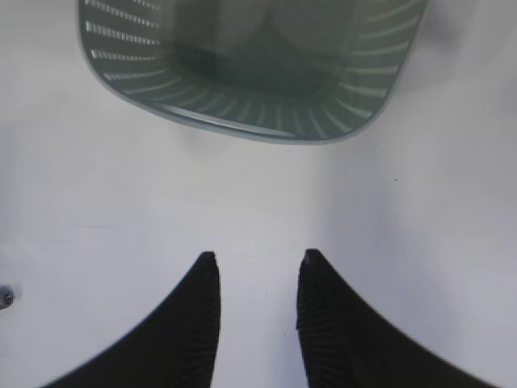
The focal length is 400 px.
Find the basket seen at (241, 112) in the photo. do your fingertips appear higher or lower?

Lower.

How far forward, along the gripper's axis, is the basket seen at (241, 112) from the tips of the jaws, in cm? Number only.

12.5

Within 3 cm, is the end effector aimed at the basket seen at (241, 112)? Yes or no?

Yes.

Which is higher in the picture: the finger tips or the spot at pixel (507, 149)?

The spot at pixel (507, 149).

